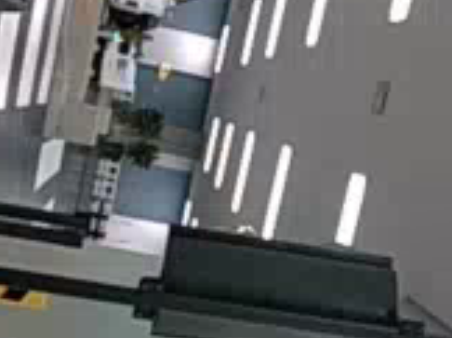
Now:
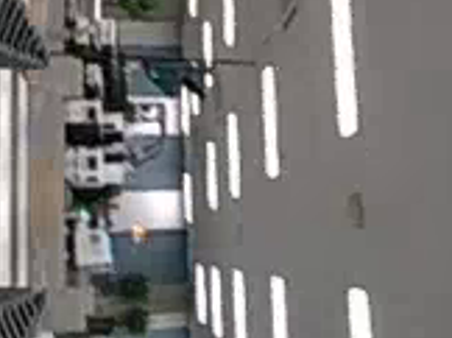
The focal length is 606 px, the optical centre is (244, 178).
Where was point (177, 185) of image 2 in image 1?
[214, 33]
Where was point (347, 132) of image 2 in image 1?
[395, 17]
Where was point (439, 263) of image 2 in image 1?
[443, 168]
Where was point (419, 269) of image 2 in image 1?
[423, 169]
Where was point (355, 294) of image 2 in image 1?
[356, 180]
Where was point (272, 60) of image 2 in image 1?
out of view
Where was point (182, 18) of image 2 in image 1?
out of view
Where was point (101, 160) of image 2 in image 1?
out of view
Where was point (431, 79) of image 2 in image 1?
out of view
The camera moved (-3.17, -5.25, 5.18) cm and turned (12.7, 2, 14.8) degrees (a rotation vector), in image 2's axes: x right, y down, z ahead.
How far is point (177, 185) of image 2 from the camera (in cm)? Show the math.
Same point in image 1: (214, 33)
Lens distortion: small
Corrected for the turn = (214, 33) rotated by (-12.7, -2, -14.8) degrees = (176, 183)
Disparity in y = 183 - 185 = -2 px, too small to triangulate
Depth by eye ≈ 1325.2 cm
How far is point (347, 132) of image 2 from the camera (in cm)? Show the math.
Same point in image 1: (395, 17)
Lens distortion: small
Corrected for the turn = (395, 17) rotated by (-12.7, -2, -14.8) degrees = (340, 125)
Disparity in x = 340 - 347 = -7 px, too small to triangulate
Depth by eye ≈ 452.7 cm
